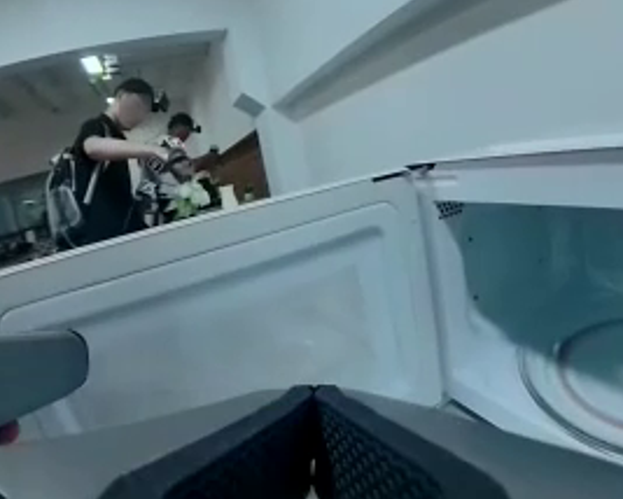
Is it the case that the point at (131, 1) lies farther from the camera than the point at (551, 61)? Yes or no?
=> yes
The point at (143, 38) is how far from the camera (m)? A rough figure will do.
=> 2.1 m
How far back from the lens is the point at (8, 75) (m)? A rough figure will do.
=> 1.9 m
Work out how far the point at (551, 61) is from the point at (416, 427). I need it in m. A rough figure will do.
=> 1.1 m
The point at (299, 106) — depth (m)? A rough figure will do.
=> 2.3 m
